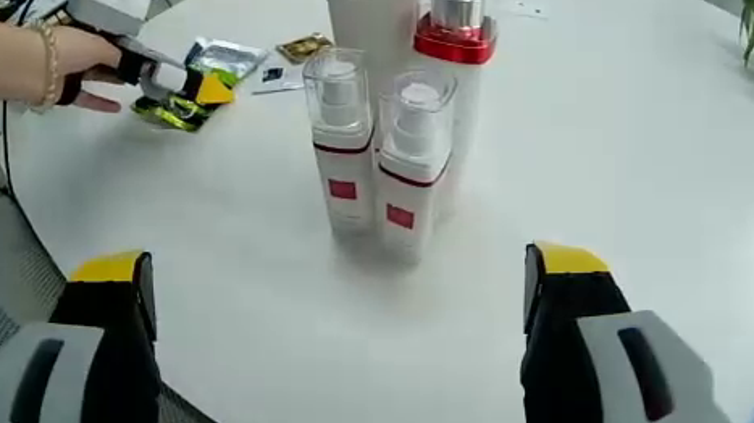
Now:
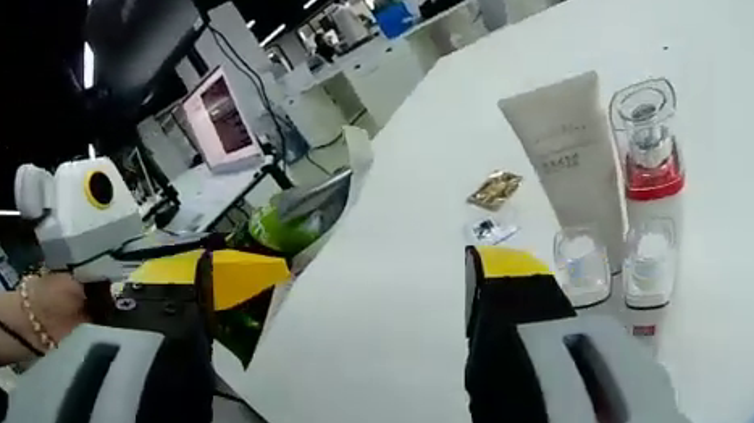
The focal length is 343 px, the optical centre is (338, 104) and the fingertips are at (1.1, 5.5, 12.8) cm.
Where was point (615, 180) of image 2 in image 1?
[408, 29]
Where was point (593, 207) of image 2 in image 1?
[374, 52]
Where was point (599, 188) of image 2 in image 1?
[388, 32]
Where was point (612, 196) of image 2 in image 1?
[400, 45]
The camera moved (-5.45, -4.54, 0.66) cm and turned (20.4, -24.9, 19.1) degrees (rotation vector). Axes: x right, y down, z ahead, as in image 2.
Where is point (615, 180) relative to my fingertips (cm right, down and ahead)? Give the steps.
Match in image 1: (408, 29)
Lens distortion: too large to triangulate
Estimated depth ≈ 14.1 cm
Right of the camera ≈ 15.5 cm
Down from the camera ≈ 4.2 cm
From the fingertips = (right, down, depth) - fingertips = (15.5, 4.2, 14.1) - (1.1, 5.5, 12.8) = (14.4, -1.3, 1.3) cm
Is that point where the fingertips would close? no
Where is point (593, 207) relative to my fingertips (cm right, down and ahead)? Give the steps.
Match in image 1: (374, 52)
Lens distortion: too large to triangulate
Estimated depth ≈ 15.5 cm
Right of the camera ≈ 15.2 cm
Down from the camera ≈ 6.1 cm
From the fingertips = (right, down, depth) - fingertips = (15.2, 6.1, 15.5) - (1.1, 5.5, 12.8) = (14.1, 0.6, 2.7) cm
Is that point where the fingertips would close? no
